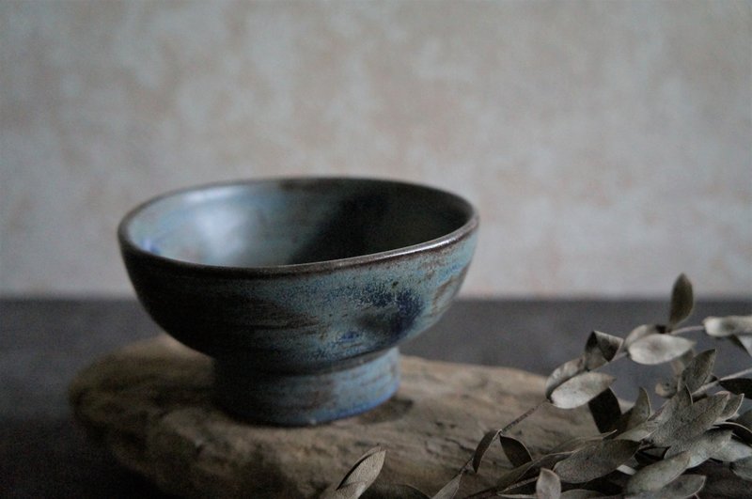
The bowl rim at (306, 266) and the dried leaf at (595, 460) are 11.1 cm apart.
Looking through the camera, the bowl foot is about 43.6 cm away.
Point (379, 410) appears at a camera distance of 45.2 cm.
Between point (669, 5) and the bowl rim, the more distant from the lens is point (669, 5).
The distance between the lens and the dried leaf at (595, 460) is 36.8 cm.
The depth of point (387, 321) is 40.8 cm.
